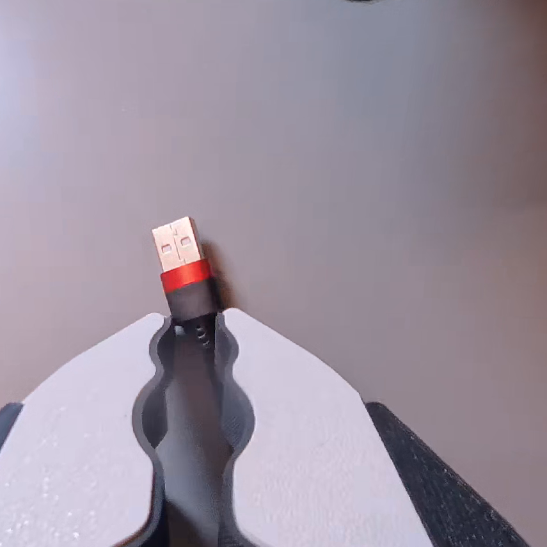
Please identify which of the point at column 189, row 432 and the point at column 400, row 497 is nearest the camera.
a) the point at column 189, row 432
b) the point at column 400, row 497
b
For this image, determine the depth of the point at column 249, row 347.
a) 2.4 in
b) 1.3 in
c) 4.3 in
c
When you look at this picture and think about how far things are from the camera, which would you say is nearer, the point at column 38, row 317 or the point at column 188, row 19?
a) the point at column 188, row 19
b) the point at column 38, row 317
b
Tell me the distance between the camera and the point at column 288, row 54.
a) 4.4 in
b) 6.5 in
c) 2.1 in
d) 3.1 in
b
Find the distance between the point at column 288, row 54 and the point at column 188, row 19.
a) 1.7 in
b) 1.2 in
b
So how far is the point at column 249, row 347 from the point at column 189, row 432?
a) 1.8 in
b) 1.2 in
a
